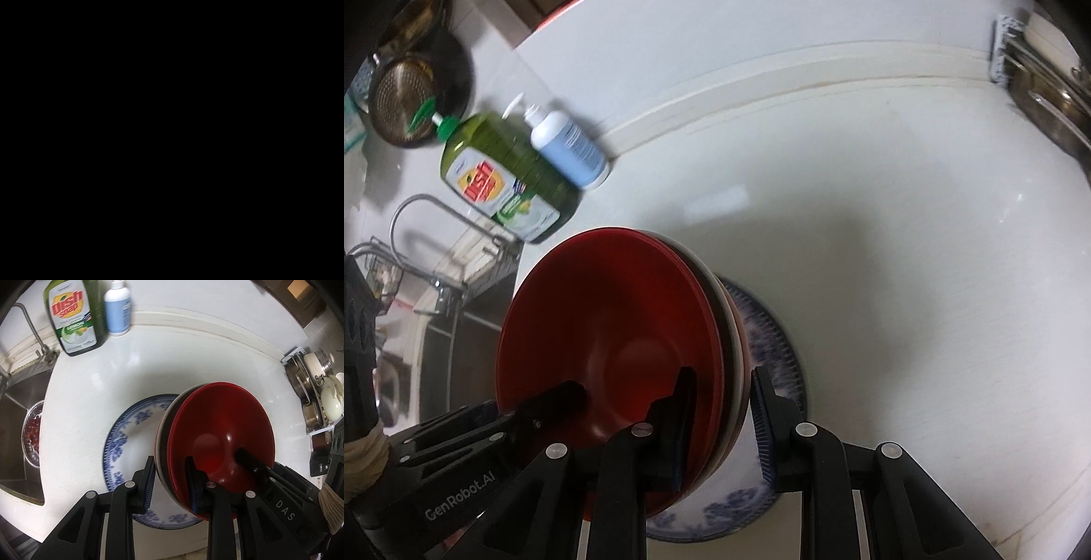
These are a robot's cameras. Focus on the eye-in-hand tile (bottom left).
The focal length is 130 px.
> Depth of the blue-and-white plate @ (x=131, y=435) from the viewer? No need to be exact.
About 19 cm.
> Say the depth of the spot at (x=252, y=381). No need to be exact.
Looks like 31 cm.
> Check whether the distance from the camera to the spot at (x=149, y=491) exceeds 11 cm.
No.
> Give me the depth of the spot at (x=166, y=499). No need to be exact.
About 18 cm from the camera.
> Please report the distance between the lens and the spot at (x=192, y=420). No need to be exact.
About 14 cm.
> Taking depth into account, what's the distance between the blue-and-white plate @ (x=131, y=435) and the spot at (x=192, y=420)? No need to be exact.
About 10 cm apart.
> In this photo, does the spot at (x=202, y=454) lie less than 32 cm from the point the shot was taken from?
Yes.
> between the spot at (x=82, y=366) and the spot at (x=157, y=336) which is further from camera
Farther: the spot at (x=157, y=336)
